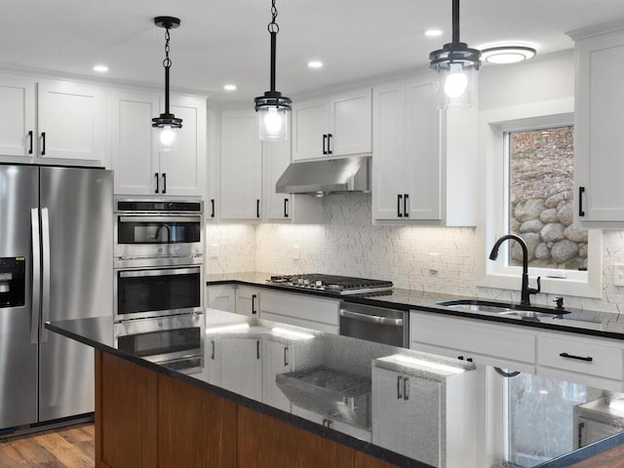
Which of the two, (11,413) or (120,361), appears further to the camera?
(11,413)

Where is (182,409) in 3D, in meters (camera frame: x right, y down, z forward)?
(-0.51, 0.69, 2.60)

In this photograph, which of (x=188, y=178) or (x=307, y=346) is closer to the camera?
(x=307, y=346)

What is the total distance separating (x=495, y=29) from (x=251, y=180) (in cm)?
293

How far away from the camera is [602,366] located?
3383 mm

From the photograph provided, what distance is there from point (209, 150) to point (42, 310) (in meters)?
2.12

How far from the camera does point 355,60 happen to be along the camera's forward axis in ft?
14.6

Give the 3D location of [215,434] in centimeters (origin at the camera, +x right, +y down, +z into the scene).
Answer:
(-35, 73, 239)

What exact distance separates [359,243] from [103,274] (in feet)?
6.87

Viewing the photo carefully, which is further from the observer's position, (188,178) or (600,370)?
(188,178)

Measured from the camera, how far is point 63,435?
15.1 feet

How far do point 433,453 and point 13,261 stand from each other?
12.5 feet

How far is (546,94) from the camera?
168 inches

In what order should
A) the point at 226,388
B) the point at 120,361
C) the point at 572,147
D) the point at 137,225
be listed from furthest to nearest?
the point at 137,225 → the point at 572,147 → the point at 120,361 → the point at 226,388

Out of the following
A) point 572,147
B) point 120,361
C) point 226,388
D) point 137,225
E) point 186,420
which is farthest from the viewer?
point 137,225

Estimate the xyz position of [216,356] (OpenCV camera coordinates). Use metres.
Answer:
(-0.36, 0.46, 2.50)

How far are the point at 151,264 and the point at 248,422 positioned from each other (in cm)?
317

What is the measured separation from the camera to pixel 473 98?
2016 millimetres

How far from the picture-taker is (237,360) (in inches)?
96.3

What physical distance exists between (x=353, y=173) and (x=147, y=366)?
295 centimetres

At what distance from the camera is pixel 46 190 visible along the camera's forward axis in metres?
4.63

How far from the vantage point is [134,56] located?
433 cm

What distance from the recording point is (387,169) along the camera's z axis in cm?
489
